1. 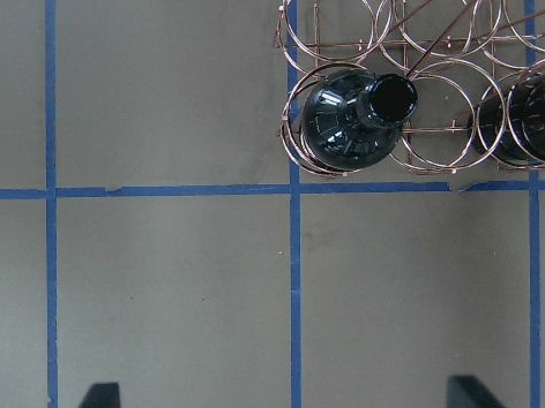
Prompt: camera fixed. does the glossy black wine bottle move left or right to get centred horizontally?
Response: Left.

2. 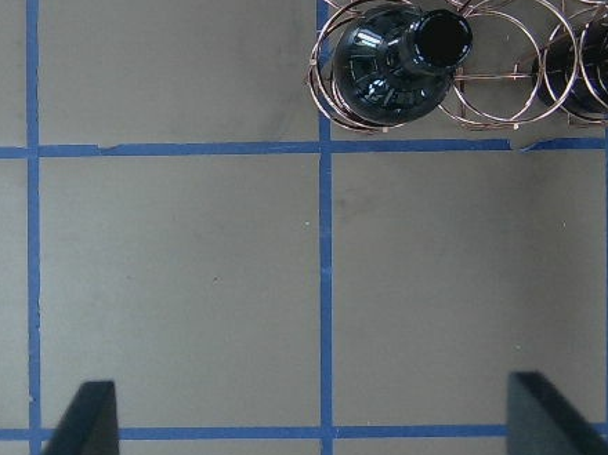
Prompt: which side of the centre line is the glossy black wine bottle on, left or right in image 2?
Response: Right.

